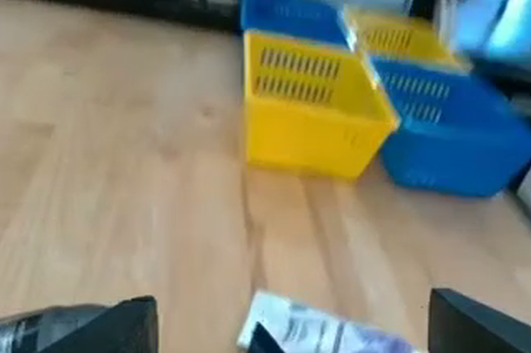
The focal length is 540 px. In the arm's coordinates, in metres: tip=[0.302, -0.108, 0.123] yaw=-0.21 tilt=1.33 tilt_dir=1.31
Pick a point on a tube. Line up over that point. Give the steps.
Tube: pixel (327, 342)
Spot straight below the gripper: below the picture
Error right in the picture ~ 0.055 m
Error up in the picture ~ 0.100 m
Picture right, in the arm's axes = (cos(yaw), sin(yaw)) = (cos(-0.21), sin(-0.21)) = (0.978, -0.208)
Picture up, in the arm's axes = (-sin(yaw), cos(yaw)) = (0.208, 0.978)
Move = error right * picture right + error up * picture up = 0.055 * (0.978, -0.208) + 0.100 * (0.208, 0.978) = (0.075, 0.086) m
Target = tip + move = (0.302, -0.108) + (0.075, 0.086) = (0.377, -0.022) m
Length of the move = sqrt(0.075**2 + 0.086**2) = 0.114 m
Lined up before moving (within 0.02 m)? 0.114 >= 0.02, so no
